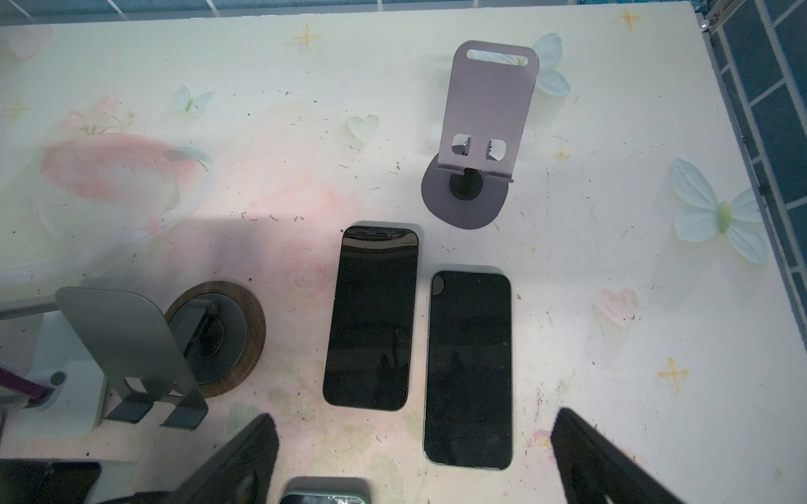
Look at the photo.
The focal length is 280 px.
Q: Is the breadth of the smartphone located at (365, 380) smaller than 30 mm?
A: Nope
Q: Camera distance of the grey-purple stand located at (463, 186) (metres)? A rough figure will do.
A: Approx. 0.28 m
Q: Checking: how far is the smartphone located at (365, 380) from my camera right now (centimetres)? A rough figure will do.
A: Approx. 24 cm
